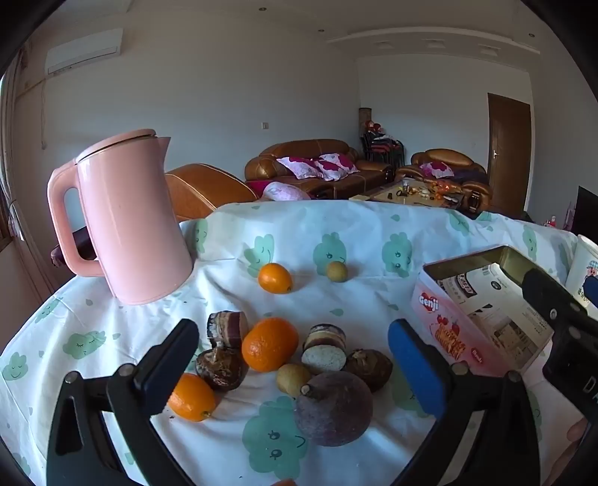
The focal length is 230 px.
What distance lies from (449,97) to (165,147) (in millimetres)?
4601

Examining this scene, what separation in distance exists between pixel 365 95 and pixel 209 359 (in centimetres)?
504.4

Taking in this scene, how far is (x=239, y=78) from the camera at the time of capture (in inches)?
80.41

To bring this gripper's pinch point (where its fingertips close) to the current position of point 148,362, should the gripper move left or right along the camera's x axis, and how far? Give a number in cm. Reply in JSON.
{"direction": "left", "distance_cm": 5.2}

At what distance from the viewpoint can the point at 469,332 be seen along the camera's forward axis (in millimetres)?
132

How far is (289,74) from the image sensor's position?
2.470 metres

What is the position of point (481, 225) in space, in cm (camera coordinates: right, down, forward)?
(29.6, -4.7, 26.5)

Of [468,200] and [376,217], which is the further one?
[468,200]

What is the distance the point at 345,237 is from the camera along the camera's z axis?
1.008 ft

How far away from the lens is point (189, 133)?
1.929 metres

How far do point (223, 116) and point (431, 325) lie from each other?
266.7 cm

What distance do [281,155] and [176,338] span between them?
2745 mm

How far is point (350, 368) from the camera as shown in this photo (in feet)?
0.488

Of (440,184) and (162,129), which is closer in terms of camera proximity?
(162,129)

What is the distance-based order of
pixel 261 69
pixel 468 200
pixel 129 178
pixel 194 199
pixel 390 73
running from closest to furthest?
pixel 129 178
pixel 194 199
pixel 261 69
pixel 468 200
pixel 390 73

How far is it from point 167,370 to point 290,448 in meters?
0.103

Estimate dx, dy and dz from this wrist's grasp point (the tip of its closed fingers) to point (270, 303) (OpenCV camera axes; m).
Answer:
(-0.024, 0.017, 0.117)

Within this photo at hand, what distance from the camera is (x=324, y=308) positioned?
232mm

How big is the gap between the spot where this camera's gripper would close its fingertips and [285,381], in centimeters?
5.4

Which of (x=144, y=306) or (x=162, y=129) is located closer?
(x=144, y=306)

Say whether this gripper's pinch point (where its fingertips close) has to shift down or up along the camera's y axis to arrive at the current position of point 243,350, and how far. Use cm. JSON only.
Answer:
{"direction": "down", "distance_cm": 3.6}

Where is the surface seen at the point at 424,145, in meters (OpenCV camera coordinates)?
(2.438, -2.024, 3.351)

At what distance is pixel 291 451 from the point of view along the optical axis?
0.108 m

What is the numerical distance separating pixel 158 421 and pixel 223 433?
55 mm

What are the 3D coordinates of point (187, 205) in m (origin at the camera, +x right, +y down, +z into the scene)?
(-0.585, -0.280, 1.159)

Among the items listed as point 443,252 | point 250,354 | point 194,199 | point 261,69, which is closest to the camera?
point 250,354

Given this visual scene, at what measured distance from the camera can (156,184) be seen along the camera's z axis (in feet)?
0.786
